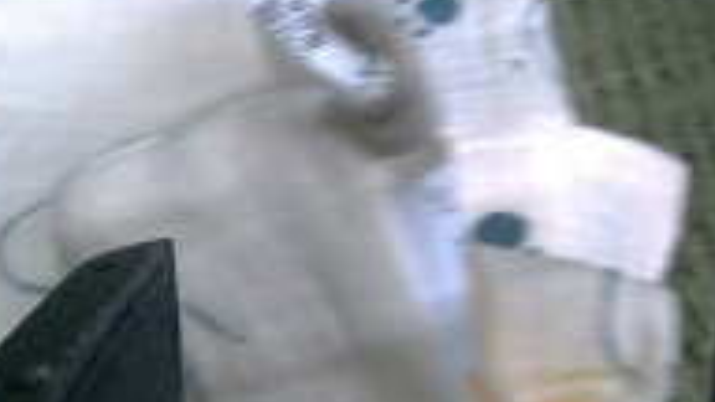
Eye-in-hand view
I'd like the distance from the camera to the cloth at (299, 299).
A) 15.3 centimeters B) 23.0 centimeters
A)

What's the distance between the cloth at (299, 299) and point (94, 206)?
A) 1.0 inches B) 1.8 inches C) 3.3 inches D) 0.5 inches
B)

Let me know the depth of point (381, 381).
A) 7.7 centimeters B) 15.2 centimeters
B)

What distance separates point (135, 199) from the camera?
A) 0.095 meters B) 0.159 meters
B)

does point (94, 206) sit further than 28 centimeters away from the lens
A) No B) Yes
A)

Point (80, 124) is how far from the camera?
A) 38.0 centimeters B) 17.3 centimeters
B)

